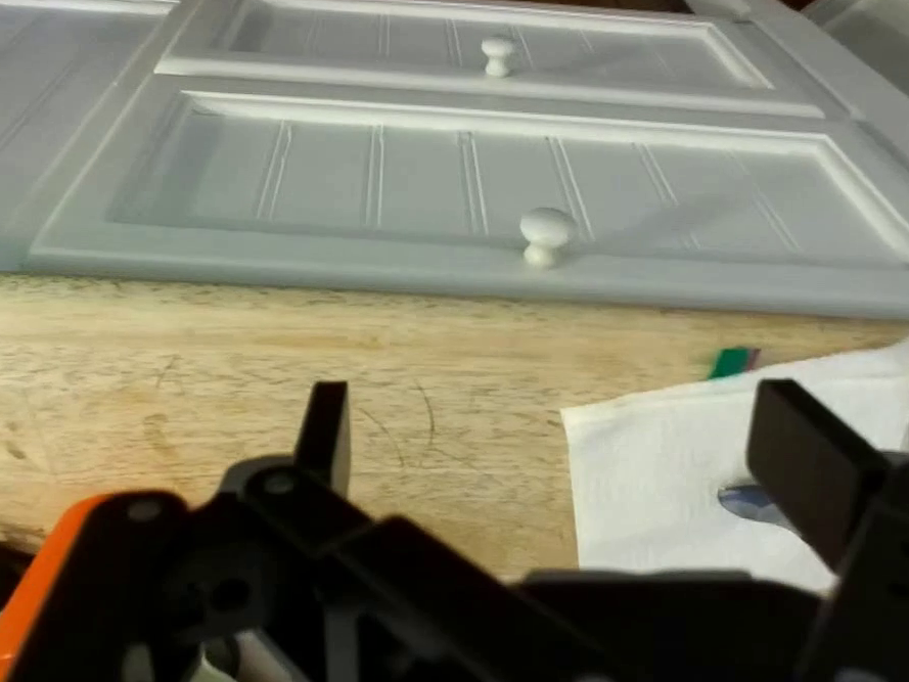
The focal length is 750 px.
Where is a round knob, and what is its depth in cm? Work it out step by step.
Location: (546, 223)
Edges: (525, 259), (558, 210)
Span in the image = √((558 − 525)² + (259 − 210)²) = 59 px
True span ≈ 2.8 cm
Depth = focal length × true span / span in the image = 750 × 2.8 / 59 = 35.6 cm
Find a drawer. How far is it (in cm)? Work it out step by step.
Location: (269, 31)
Edges: (185, 26), (792, 67)
Span in the image = √((792 − 185)² + (67 − 26)²) = 608 px
True span ≈ 51.2 cm
Depth = focal length × true span / span in the image = 750 × 51.2 / 608 = 63.2 cm
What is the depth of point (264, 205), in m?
0.393
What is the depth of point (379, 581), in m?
0.087
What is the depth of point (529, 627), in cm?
7.7
